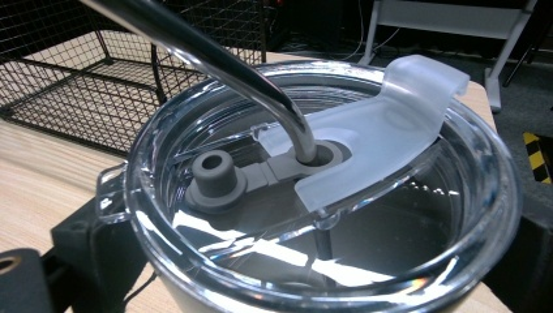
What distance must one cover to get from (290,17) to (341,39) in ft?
1.405

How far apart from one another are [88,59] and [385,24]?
186.3 centimetres

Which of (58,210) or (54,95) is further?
(54,95)

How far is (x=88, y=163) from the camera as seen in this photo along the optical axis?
0.312 metres

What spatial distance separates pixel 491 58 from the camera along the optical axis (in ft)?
6.404

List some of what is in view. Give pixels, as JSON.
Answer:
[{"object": "clear lid", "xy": [313, 189]}, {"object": "bent metal straw", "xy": [215, 55]}]

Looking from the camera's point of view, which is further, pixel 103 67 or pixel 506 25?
pixel 506 25

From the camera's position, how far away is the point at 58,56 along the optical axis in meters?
0.558

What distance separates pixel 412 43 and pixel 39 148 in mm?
2354

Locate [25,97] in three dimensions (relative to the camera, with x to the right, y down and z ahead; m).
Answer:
(-0.378, -0.089, 0.424)

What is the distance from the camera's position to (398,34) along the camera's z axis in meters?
2.087

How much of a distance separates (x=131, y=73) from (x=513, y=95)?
200.2cm

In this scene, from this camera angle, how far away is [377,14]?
1825 millimetres

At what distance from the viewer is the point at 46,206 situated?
0.266 meters

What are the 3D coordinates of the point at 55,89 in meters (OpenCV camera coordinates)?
(-0.351, -0.107, 0.448)

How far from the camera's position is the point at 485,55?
1.944 meters

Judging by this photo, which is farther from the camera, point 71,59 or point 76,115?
point 71,59

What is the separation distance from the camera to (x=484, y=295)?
194 mm
